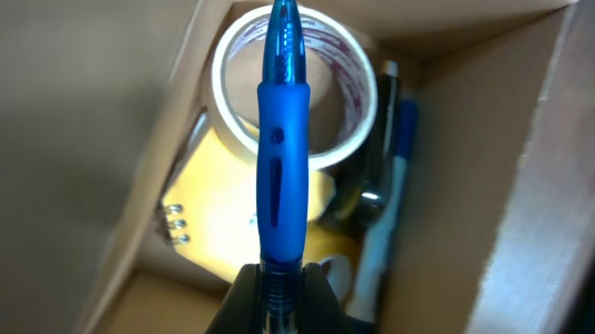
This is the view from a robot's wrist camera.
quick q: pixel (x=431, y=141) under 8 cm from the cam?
no
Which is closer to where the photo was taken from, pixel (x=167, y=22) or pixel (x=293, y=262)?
pixel (x=293, y=262)
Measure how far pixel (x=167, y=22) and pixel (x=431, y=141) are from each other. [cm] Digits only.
14.6
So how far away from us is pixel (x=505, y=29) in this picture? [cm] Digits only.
16.9
